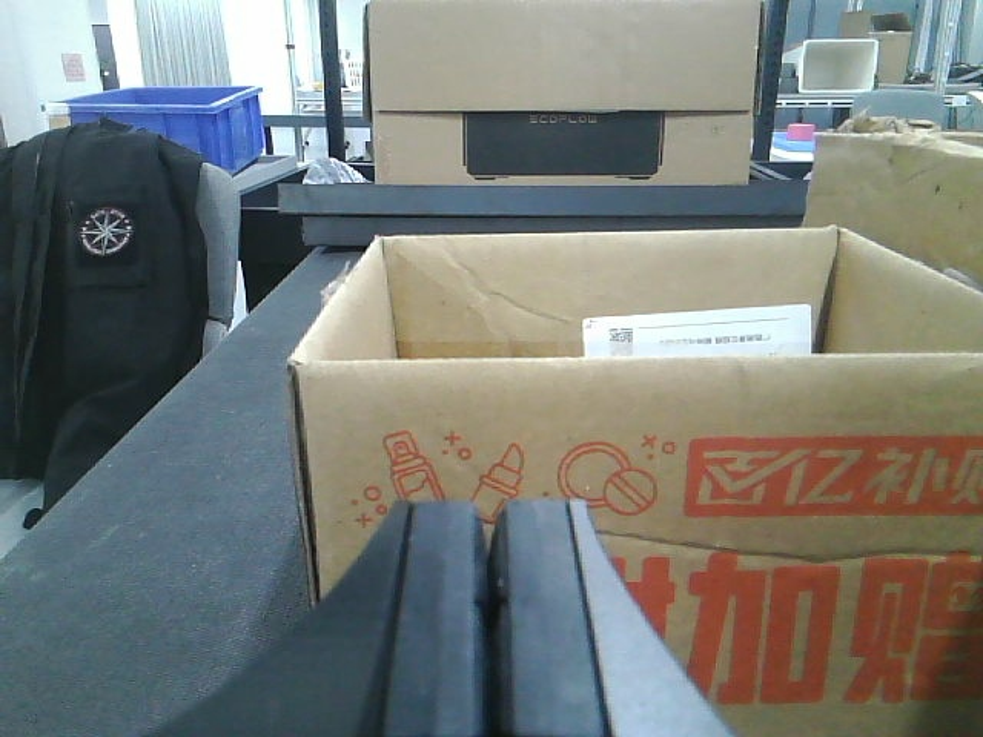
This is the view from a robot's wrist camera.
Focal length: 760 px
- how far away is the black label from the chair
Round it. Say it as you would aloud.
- sixty-eight centimetres
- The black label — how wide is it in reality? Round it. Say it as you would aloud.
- seven centimetres
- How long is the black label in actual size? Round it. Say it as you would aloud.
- twenty-four centimetres
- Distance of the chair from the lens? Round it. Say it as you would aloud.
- one hundred eight centimetres
